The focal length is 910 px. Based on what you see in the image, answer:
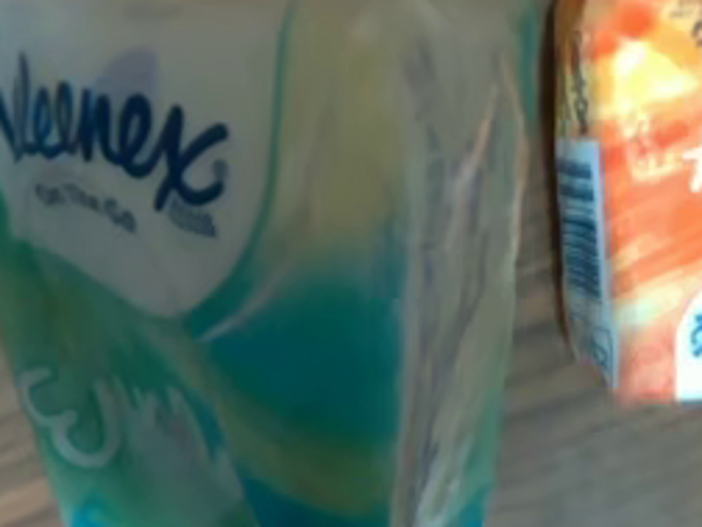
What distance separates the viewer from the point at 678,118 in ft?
0.47

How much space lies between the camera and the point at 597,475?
7.53 inches

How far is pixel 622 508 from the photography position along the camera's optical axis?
19.4 centimetres

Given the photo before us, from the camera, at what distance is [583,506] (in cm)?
19.3

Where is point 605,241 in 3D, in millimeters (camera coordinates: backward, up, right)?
(-149, 4, 42)

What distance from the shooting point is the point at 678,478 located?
0.19 m

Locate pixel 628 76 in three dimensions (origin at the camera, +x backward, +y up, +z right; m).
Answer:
(-0.141, 0.029, 0.043)

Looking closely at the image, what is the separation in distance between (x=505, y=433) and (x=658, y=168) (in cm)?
6.8

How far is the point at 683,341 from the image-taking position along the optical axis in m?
0.15

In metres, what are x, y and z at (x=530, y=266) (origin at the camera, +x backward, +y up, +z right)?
(-0.176, -0.001, 0.035)

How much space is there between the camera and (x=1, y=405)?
17.9 centimetres

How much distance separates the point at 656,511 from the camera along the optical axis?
19.5 centimetres

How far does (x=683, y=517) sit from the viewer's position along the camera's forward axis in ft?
0.64
